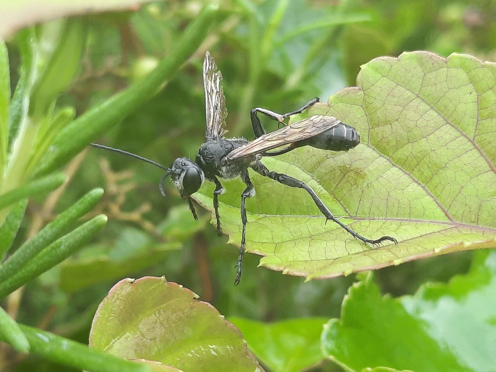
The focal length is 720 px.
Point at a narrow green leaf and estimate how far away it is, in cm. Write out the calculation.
Pixel: (125, 97)
Opposite edges: (37, 173), (215, 8)
Size in the image = √((215 - 37)² + (173 - 8)²) = 243 px
Actual size ≈ 1.9 cm
Depth = focal length × actual size / size in the image = 720 × 1.9 / 243 = 5.6 cm
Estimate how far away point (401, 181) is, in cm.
6.4
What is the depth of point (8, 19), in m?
0.042
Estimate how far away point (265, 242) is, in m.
0.063
